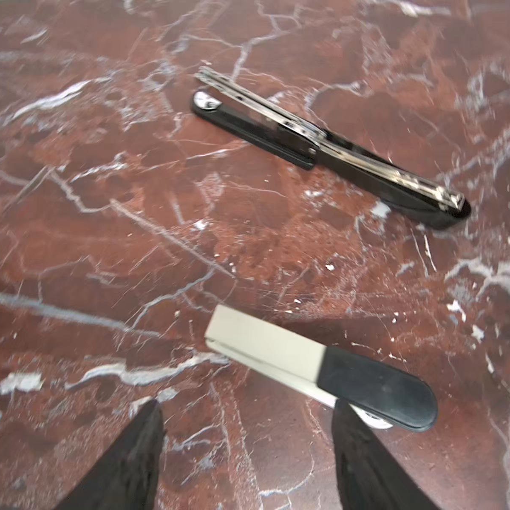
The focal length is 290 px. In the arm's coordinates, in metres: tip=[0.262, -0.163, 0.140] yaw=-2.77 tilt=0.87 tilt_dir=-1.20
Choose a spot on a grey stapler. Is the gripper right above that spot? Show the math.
Grey stapler: pixel (320, 369)
Going straight down, the gripper lands at: (240, 399)
Gap right in the picture ≈ 0.049 m
Gap up in the picture ≈ 0.018 m
Picture right, in the arm's axes = (cos(yaw), sin(yaw)) = (cos(-2.77), sin(-2.77)) = (-0.932, -0.363)
Picture up, in the arm's axes = (-sin(yaw), cos(yaw)) = (0.363, -0.932)
Move = gap right × picture right + gap up × picture up = 0.049 × (-0.932, -0.363) + 0.018 × (0.363, -0.932) = (-0.039, -0.035) m
Target = tip + move = (0.262, -0.163) + (-0.039, -0.035) = (0.223, -0.198) m
Length of the move = √((-0.039)² + (-0.035)²) = 0.052 m
Lined up (within 0.02 m)? 0.052 ≥ 0.02, so no
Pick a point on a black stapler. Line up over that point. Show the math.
Black stapler: pixel (329, 145)
Going straight down, the gripper lands at: (240, 399)
Gap right in the picture ≈ 0.083 m
Gap up in the picture ≈ 0.204 m
Picture right, in the arm's axes = (cos(yaw), sin(yaw)) = (cos(-2.77), sin(-2.77)) = (-0.932, -0.363)
Picture up, in the arm's axes = (-sin(yaw), cos(yaw)) = (0.363, -0.932)
Move = gap right × picture right + gap up × picture up = 0.083 × (-0.932, -0.363) + 0.204 × (0.363, -0.932) = (-0.003, -0.220) m
Target = tip + move = (0.262, -0.163) + (-0.003, -0.220) = (0.259, -0.383) m
Length of the move = √((-0.003)² + (-0.220)²) = 0.220 m
Already lined up (within 0.02 m)? 0.220 ≥ 0.02, so no
